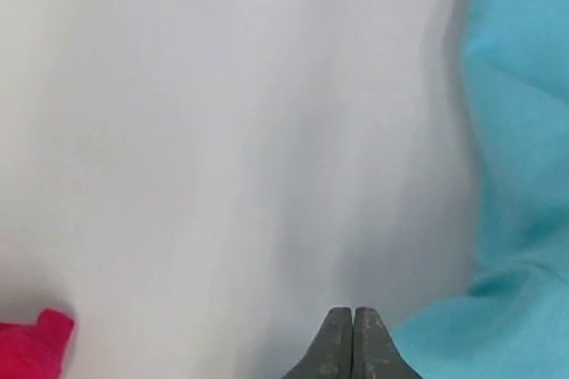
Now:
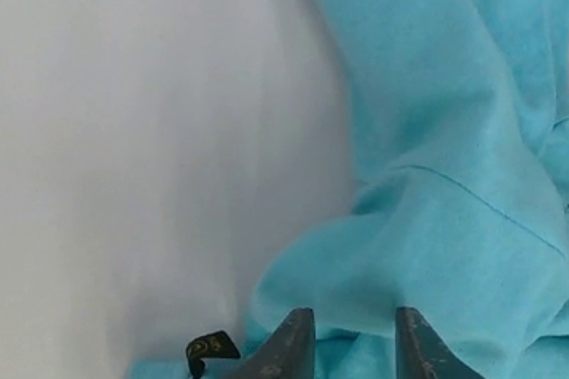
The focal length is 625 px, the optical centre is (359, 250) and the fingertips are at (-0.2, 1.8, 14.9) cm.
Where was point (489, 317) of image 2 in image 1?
out of view
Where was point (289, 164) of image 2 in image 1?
[420, 243]
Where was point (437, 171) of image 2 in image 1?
[556, 271]
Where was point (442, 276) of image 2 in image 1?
[548, 364]
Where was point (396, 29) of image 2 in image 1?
[534, 142]
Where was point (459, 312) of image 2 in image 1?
out of view
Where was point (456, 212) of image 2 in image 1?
[568, 310]
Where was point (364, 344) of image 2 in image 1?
out of view
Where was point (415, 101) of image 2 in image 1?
[542, 206]
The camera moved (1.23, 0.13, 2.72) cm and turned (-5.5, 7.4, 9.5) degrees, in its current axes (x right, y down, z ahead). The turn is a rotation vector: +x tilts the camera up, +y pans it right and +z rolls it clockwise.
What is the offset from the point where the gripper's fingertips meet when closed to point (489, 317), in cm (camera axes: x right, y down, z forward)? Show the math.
Same point in image 1: out of view, so can't triangulate
Depth: about 16.4 cm
Right of the camera = (x - centre x) * depth / focal length = (489 - 359) * 16.4 / 625 = 3.4 cm
Down from the camera = (y - centre y) * depth / focal length = (317 - 250) * 16.4 / 625 = 1.8 cm
Offset = (right, down, depth) - fingertips = (3.4, 1.8, 16.4) - (-0.2, 1.8, 14.9) = (3.6, 0.0, 1.5) cm
Is that point where the fingertips would close? maybe
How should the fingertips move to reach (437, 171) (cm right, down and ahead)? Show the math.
Same point in image 1: (556, 271)
Lens distortion: small
Without the rotation = (556, 271) rotated by (5.5, -7.4, -9.5) degrees = (467, 186)
Shift in x = 467 - 437 = 30 px
Pixels from centre = 467 - 359 = 108 px
Depth = (focal length * move right - pixels from centre * move ahead) / shift = (625 * 1.23 - 108 * 2.72) / 30 = (768.75 - 293.76) / 30 = 474.99 / 30 = 15.8 cm
Right of the camera = (x - centre x) * depth / focal length = (437 - 359) * 15.8 / 625 = 2.0 cm
Down from the camera = (y - centre y) * depth / focal length = (171 - 250) * 15.8 / 625 = -2.0 cm
Offset = (right, down, depth) - fingertips = (2.0, -2.0, 15.8) - (-0.2, 1.8, 14.9) = (2.2, -3.8, 0.9) cm
Is that point where the fingertips would close? no
